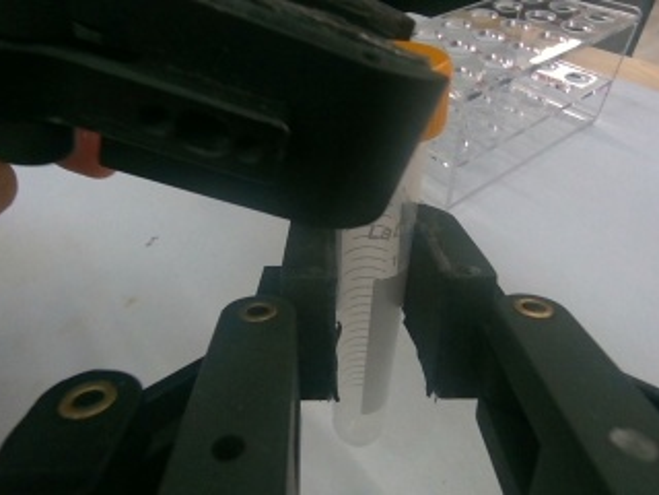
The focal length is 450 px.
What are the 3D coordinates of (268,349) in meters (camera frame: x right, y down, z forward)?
(-0.009, 0.015, 0.064)

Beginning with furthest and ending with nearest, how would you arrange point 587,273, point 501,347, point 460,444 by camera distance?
point 587,273 → point 460,444 → point 501,347

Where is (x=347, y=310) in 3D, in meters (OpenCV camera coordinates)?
(0.004, 0.013, 0.092)

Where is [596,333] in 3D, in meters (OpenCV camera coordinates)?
(0.114, 0.037, 0.189)

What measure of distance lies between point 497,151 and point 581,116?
0.309ft

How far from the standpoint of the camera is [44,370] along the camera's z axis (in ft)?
0.62

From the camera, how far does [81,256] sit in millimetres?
236

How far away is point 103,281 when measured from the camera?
223 millimetres

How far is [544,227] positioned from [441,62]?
0.640 feet

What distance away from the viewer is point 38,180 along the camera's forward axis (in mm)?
286

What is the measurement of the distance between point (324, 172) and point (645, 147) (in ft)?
1.03

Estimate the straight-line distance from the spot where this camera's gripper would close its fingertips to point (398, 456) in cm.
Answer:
8.2

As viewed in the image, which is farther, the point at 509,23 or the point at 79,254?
the point at 509,23

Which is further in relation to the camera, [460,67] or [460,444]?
[460,67]

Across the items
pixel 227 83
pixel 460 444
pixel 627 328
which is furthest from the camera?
pixel 627 328

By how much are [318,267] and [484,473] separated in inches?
4.67

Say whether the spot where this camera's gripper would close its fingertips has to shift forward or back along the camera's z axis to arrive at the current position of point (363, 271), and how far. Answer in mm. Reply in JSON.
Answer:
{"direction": "back", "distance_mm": 26}

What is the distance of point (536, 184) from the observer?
261mm

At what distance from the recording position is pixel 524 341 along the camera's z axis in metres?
0.06

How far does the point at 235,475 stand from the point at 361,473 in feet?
0.41

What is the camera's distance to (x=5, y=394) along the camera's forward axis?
0.18 m

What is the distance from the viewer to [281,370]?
60 millimetres

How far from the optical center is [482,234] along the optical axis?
0.23m

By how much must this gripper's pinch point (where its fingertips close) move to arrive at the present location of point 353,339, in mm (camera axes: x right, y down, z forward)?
(-6, 13, -17)

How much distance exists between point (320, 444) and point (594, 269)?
0.15 metres

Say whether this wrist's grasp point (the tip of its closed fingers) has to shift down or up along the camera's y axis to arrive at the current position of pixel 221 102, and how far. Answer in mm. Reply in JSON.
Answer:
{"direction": "up", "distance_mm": 21}

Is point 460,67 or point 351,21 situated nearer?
point 351,21
